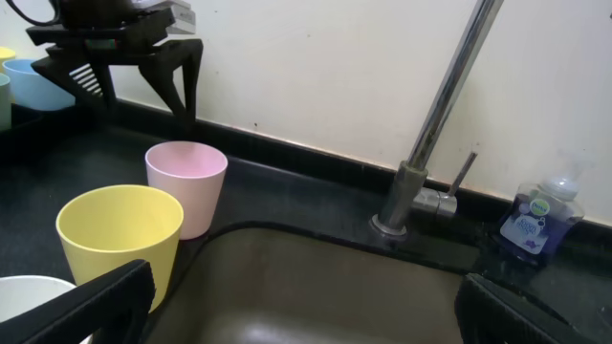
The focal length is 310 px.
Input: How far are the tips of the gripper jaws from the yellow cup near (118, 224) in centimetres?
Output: 23 cm
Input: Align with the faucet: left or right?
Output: right
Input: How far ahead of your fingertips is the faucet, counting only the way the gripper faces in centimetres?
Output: 26 cm
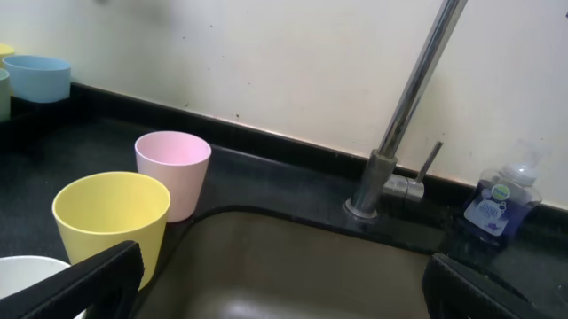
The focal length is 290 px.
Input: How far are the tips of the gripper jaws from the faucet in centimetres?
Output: 31 cm
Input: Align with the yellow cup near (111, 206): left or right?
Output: left
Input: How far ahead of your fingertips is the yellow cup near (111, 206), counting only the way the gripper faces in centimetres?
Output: 14 cm
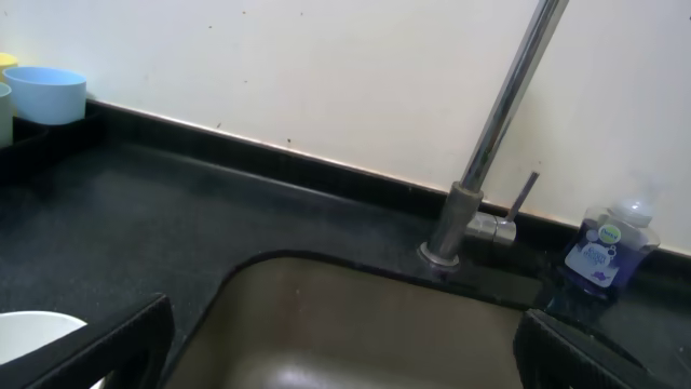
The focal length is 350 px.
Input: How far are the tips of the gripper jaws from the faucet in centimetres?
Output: 31 cm
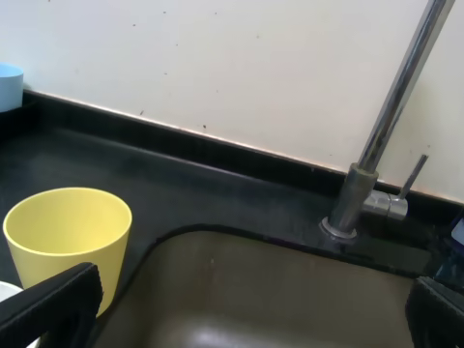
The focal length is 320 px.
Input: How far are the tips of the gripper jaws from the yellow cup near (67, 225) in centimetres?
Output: 23 cm
